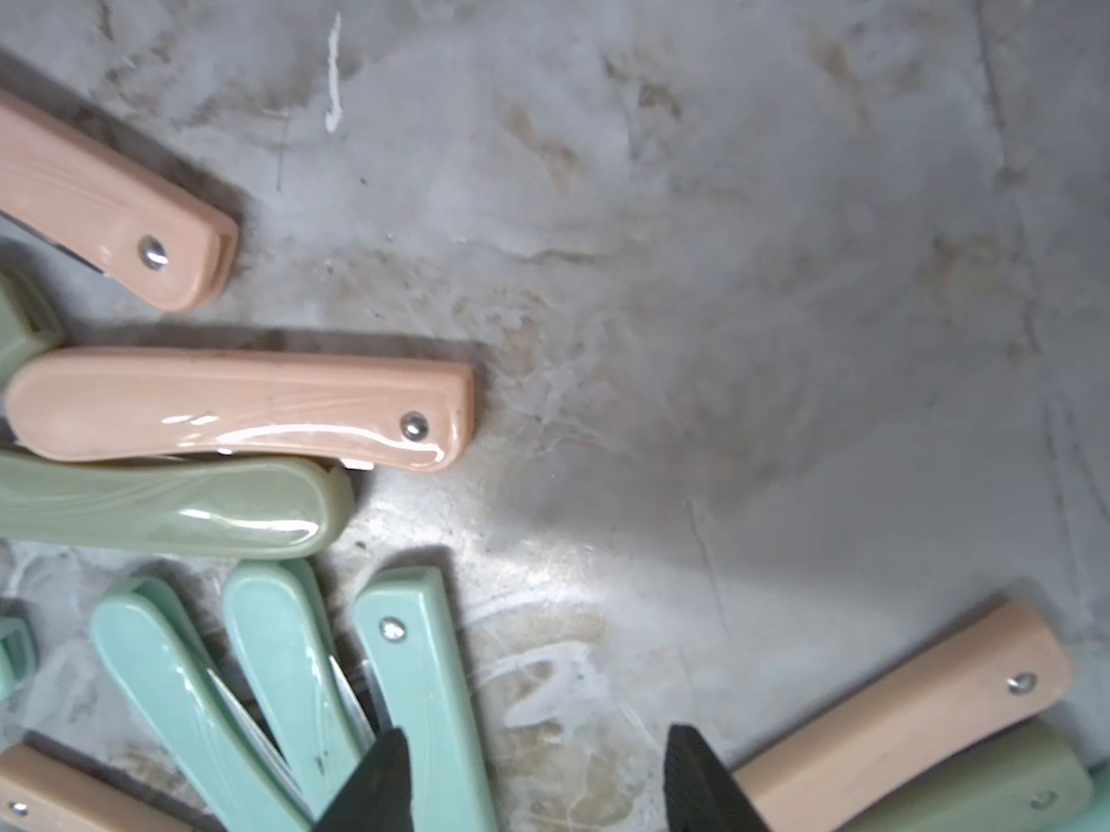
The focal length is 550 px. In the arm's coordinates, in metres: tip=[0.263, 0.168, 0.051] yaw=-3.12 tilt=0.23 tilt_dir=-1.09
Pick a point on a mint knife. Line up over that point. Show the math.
Mint knife: pixel (430, 722)
Spot straight below the gripper: (559, 628)
Error right in the picture ≈ -0.029 m
Error up in the picture ≈ -0.020 m
Picture right, in the arm's axes = (cos(yaw), sin(yaw)) = (cos(-3.12), sin(-3.12)) = (-1.000, -0.022)
Picture up, in the arm's axes = (-sin(yaw), cos(yaw)) = (0.022, -1.000)
Move = error right * picture right + error up * picture up = -0.029 * (-1.000, -0.022) + (-0.020) * (0.022, -1.000) = (0.029, 0.021) m
Target = tip + move = (0.263, 0.168) + (0.029, 0.021) = (0.292, 0.189) m
Distance to move = sqrt(0.029^2 + 0.021^2) = 0.036 m
Lined up to begin with (within 0.02 m)? 0.036 >= 0.02, so no
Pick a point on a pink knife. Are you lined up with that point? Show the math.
Pink knife: pixel (906, 713)
Spot straight below the gripper: (559, 628)
Error right in the picture ≈ 0.077 m
Error up in the picture ≈ -0.010 m
Picture right, in the arm's axes = (cos(yaw), sin(yaw)) = (cos(-3.12), sin(-3.12)) = (-1.000, -0.022)
Picture up, in the arm's axes = (-sin(yaw), cos(yaw)) = (0.022, -1.000)
Move = error right * picture right + error up * picture up = 0.077 * (-1.000, -0.022) + (-0.010) * (0.022, -1.000) = (-0.077, 0.008) m
Target = tip + move = (0.263, 0.168) + (-0.077, 0.008) = (0.186, 0.176) m
Distance to move = sqrt((-0.077)^2 + 0.008^2) = 0.077 m
Lined up (within 0.02 m)? 0.077 >= 0.02, so no
